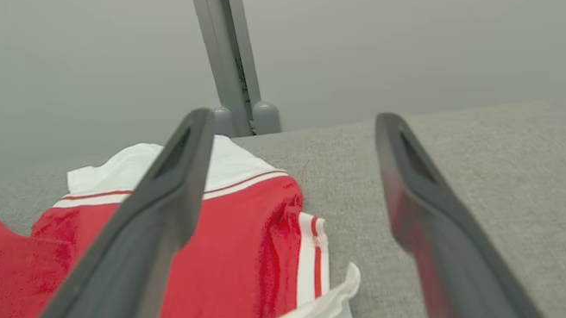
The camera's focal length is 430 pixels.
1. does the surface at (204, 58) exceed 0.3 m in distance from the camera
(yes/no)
Yes
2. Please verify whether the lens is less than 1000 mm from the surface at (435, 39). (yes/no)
Yes
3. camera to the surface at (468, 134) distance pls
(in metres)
0.318
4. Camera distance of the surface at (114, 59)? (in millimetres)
607
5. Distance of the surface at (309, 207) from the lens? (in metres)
0.272
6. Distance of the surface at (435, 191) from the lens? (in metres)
0.085
